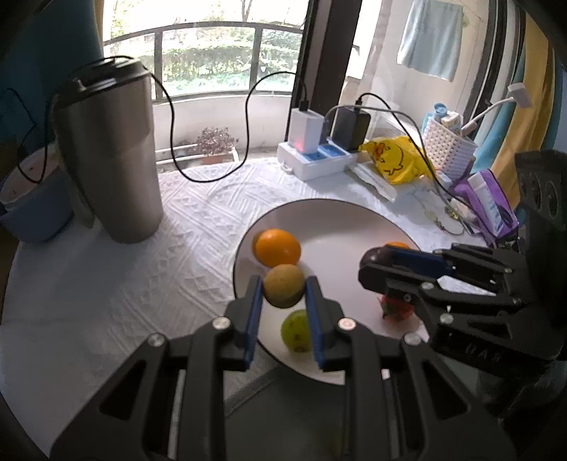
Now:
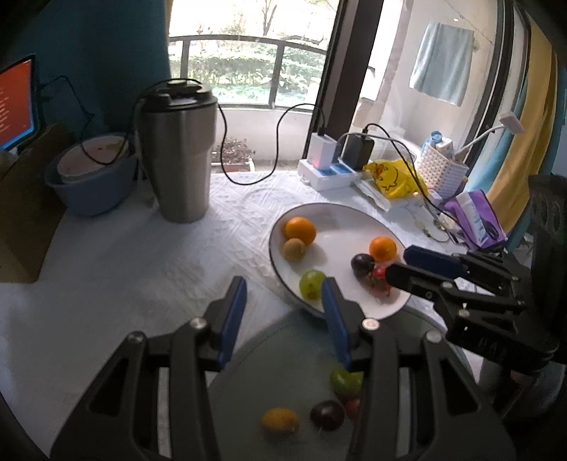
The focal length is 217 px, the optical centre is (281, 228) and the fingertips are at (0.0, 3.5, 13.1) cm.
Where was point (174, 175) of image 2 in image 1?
[102, 183]
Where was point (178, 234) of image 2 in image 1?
[126, 258]
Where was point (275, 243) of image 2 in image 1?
[242, 268]
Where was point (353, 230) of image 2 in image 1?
[351, 232]
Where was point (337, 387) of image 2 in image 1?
out of view
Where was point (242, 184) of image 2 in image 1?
[205, 182]
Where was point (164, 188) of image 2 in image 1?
[97, 202]
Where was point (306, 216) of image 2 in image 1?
[285, 223]
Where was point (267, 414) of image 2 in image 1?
out of view
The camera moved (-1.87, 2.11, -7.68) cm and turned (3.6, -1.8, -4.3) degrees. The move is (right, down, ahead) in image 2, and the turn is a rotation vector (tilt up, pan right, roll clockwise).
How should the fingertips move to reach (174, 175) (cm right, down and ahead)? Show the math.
In image 1: (102, 183)
Lens distortion: too large to triangulate
Depth by eye ~ 21.0 cm
Right of the camera ~ -11.6 cm
Down from the camera ~ -5.8 cm
Offset = (right, down, depth) - fingertips = (-11.6, -5.8, 21.0) - (0.0, 3.5, 13.1) = (-11.6, -9.3, 7.9) cm
Between the fingers? no
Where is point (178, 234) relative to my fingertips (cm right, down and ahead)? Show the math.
In image 1: (126, 258)
Lens distortion: too large to triangulate
Depth by eye ~ 24.7 cm
Right of the camera ~ -12.7 cm
Down from the camera ~ 0.7 cm
Offset = (right, down, depth) - fingertips = (-12.7, 0.7, 24.7) - (0.0, 3.5, 13.1) = (-12.7, -2.8, 11.6) cm
Between the fingers? no
